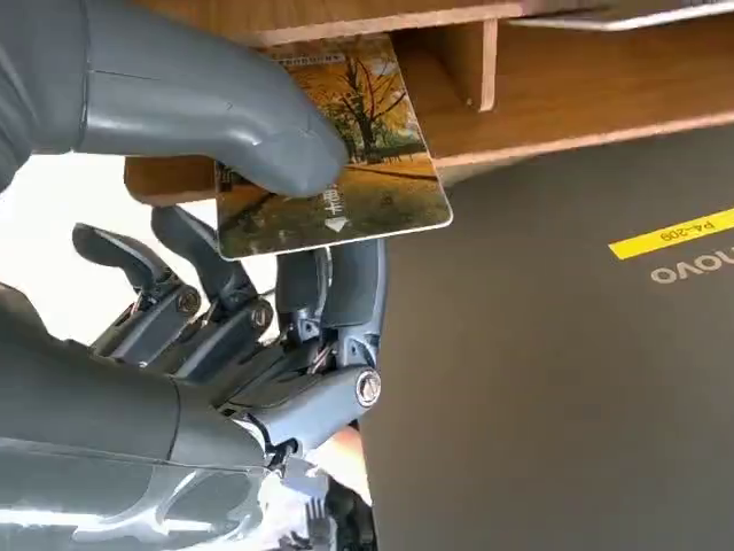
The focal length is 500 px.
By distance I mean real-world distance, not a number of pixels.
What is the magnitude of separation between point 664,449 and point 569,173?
6.86 inches

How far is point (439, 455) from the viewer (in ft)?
0.633

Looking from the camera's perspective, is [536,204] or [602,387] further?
[536,204]

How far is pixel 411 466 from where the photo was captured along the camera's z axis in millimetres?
191

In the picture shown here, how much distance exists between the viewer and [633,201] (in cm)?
27.3

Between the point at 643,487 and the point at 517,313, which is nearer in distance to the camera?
the point at 643,487

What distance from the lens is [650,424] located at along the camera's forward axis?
0.186 m

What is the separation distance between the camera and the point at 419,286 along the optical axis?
0.852 feet

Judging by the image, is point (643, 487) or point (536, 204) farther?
point (536, 204)

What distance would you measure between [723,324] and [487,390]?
0.098 metres

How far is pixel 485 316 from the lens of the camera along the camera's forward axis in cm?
23.7

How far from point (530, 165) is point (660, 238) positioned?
0.092 m

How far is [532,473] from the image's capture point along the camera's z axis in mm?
182

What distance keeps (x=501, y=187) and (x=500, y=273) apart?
0.074 metres

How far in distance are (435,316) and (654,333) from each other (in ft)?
0.300

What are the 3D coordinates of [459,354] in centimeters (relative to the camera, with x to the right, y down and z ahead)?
(4.1, 3.5, 22.5)

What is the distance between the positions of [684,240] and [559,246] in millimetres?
55

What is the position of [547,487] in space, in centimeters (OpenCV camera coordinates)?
(6.3, 7.4, 17.7)

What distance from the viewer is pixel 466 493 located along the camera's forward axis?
0.181 meters

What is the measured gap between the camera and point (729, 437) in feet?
0.580

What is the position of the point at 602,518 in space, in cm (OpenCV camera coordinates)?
(7.7, 8.0, 16.7)
